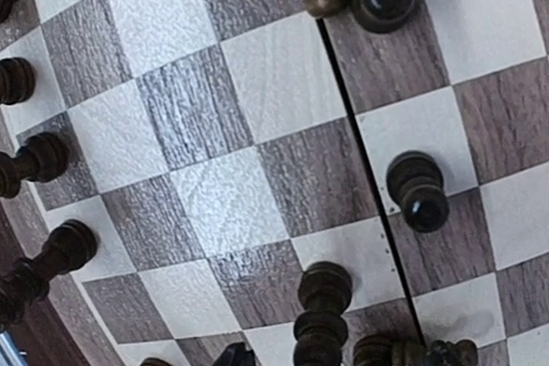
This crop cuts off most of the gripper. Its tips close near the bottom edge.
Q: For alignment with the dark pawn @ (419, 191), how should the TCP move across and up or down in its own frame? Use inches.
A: right 0.7, up 1.5
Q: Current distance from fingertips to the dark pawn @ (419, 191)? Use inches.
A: 1.8
